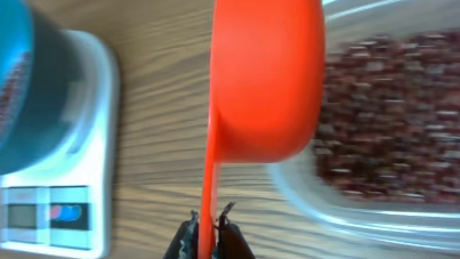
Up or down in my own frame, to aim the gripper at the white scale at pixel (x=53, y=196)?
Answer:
down
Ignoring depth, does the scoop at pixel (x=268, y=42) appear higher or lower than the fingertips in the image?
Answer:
higher
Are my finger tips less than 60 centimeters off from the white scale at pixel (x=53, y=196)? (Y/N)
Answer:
Y
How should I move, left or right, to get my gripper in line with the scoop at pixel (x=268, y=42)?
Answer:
right
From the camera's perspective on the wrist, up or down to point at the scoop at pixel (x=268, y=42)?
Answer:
up
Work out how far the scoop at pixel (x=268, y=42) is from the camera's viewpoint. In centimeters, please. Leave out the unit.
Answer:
8.6
